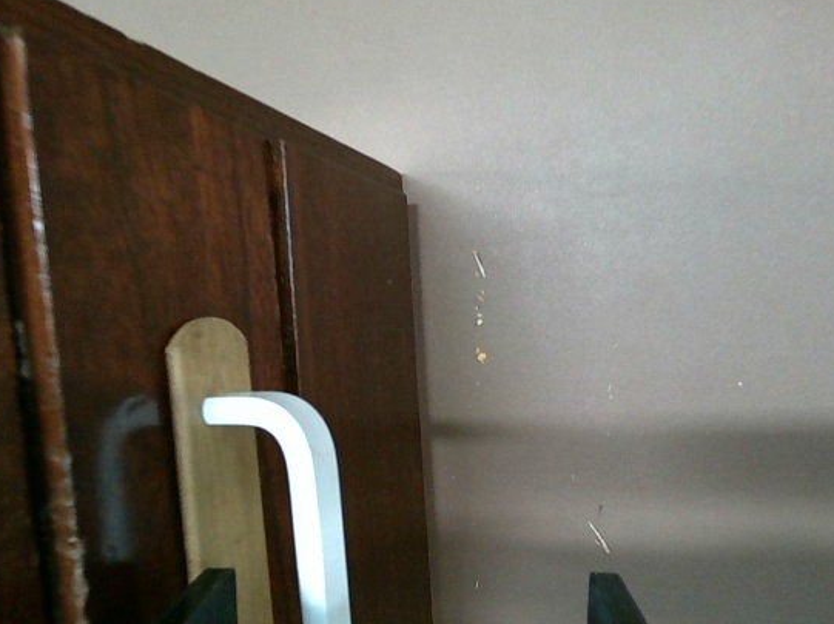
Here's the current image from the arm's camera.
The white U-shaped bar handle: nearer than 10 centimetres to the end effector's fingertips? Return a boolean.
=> true
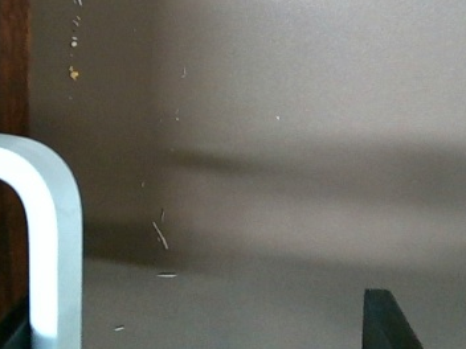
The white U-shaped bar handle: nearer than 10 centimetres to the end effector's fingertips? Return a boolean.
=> true
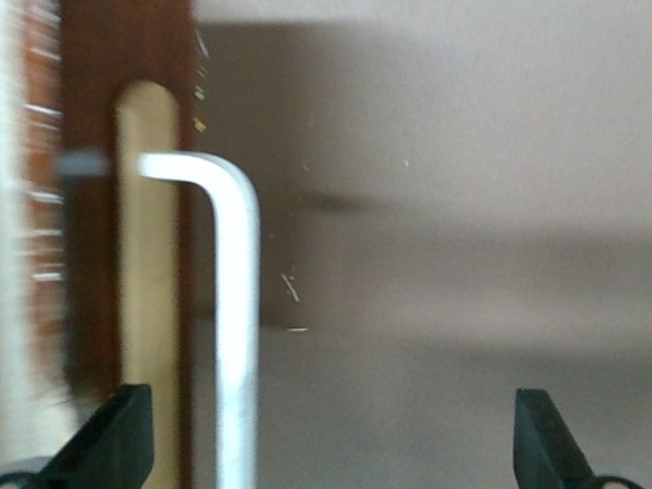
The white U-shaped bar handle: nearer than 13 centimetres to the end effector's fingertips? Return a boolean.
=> true
